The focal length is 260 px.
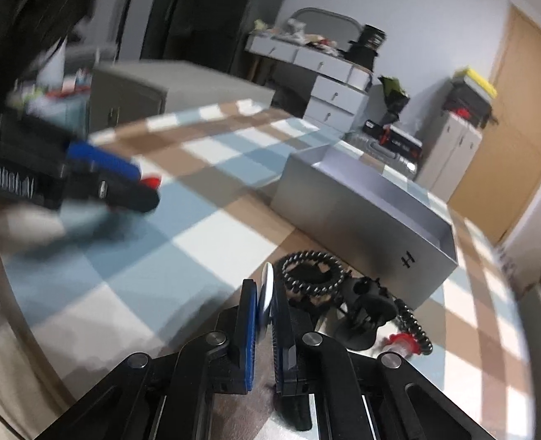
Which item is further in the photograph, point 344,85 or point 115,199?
point 344,85

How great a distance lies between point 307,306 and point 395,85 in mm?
1849

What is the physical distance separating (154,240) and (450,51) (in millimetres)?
2315

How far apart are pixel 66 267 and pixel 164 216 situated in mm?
94

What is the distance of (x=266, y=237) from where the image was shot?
22.4cm

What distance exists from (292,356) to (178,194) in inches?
7.77

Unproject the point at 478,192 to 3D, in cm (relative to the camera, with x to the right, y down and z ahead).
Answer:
(180.2, -24.4, 165.4)

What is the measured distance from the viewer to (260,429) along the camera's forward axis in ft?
0.324

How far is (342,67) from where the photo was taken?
141.0 centimetres

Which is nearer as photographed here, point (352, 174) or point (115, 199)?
point (115, 199)

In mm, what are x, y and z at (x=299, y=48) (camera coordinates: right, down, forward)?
(206, -1180, 1464)

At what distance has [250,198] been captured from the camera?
0.870ft

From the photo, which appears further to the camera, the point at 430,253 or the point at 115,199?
the point at 430,253

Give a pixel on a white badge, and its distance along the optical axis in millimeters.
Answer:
(267,286), 113 millimeters

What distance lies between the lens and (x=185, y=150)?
30.7 cm

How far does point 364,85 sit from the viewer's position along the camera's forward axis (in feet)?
4.878

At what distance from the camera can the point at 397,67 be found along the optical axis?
1589mm

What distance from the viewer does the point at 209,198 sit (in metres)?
0.242

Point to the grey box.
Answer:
(365, 216)
